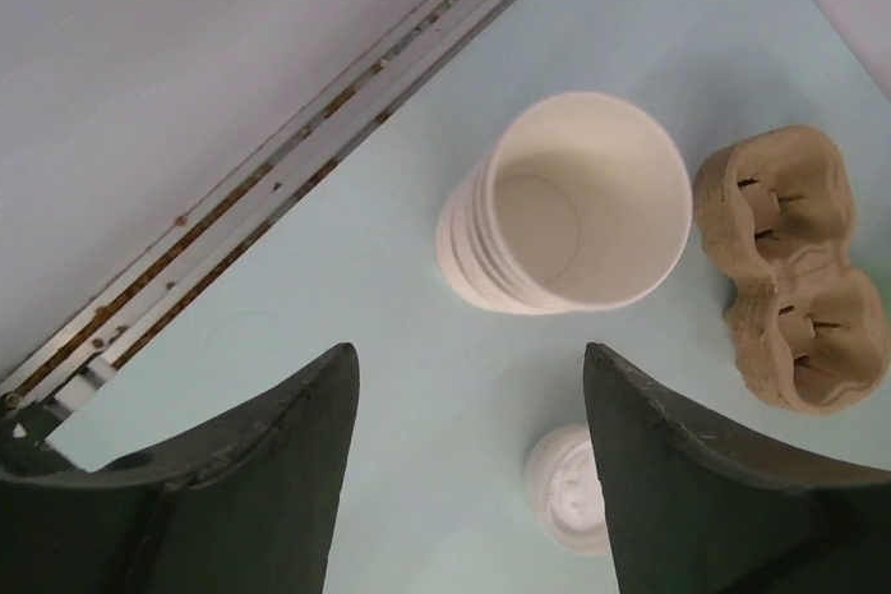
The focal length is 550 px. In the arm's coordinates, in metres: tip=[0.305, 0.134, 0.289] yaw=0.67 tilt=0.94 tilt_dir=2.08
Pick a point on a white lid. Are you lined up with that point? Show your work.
White lid: pixel (564, 492)
Spot straight below the gripper: (396, 328)
Error right in the image ~ 0.123 m
Error up in the image ~ -0.125 m
Image right, in the arm's axes = (cos(yaw), sin(yaw)) = (cos(0.67), sin(0.67)) = (0.784, 0.621)
Image up, in the arm's axes = (-sin(yaw), cos(yaw)) = (-0.621, 0.784)
Move = error right * image right + error up * image up = 0.123 * (0.784, 0.621) + (-0.125) * (-0.621, 0.784) = (0.174, -0.022) m
New position = tip + move = (0.305, 0.134) + (0.174, -0.022) = (0.479, 0.112) m
Distance to move = sqrt(0.174**2 + (-0.022)**2) = 0.175 m
Lined up (within 0.02 m)? 0.175 >= 0.02, so no
